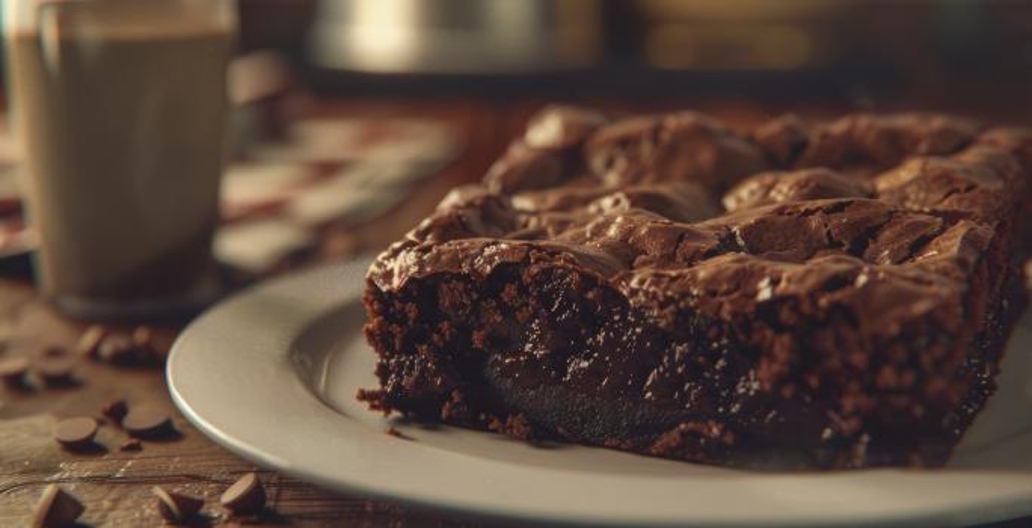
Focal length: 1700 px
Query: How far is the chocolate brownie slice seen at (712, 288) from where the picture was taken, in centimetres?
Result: 22 centimetres.
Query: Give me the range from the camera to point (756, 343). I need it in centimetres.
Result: 22 centimetres.
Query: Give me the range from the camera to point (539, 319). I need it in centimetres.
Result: 24 centimetres.
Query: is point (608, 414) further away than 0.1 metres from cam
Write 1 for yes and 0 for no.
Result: 1
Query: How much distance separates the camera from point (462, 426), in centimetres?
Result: 24 centimetres.
